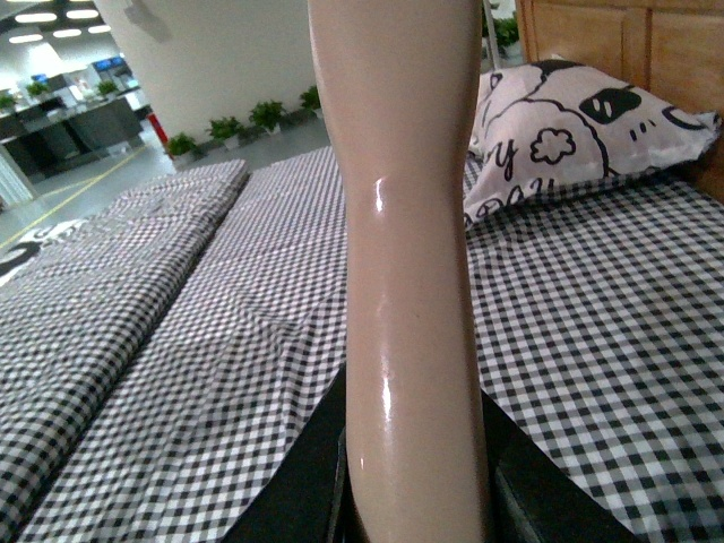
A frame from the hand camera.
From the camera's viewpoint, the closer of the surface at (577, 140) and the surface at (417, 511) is the surface at (417, 511).
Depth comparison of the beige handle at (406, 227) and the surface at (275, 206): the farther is the surface at (275, 206).
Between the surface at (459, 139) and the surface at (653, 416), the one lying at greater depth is the surface at (653, 416).
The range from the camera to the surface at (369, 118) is 93 millimetres.
